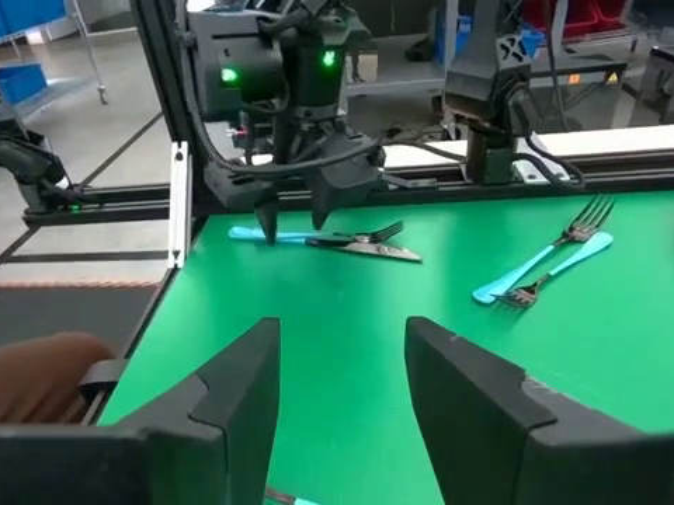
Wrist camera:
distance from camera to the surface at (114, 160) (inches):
115.4
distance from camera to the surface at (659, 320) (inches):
15.4
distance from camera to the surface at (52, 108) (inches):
162.0
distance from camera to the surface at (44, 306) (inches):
68.9
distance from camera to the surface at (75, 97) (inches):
171.7
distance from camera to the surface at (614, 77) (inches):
81.5
